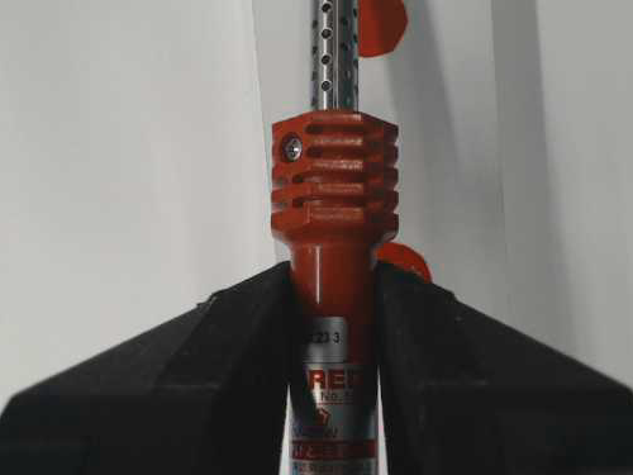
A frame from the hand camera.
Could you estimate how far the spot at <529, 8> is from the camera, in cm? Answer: 20.2 centimeters
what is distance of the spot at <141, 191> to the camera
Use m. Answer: 0.219 meters
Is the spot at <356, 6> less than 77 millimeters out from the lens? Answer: Nope
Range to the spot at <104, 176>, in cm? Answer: 22.0 centimeters
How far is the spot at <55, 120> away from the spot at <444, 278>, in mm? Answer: 110 millimeters
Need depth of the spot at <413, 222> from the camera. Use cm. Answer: 19.1 centimeters
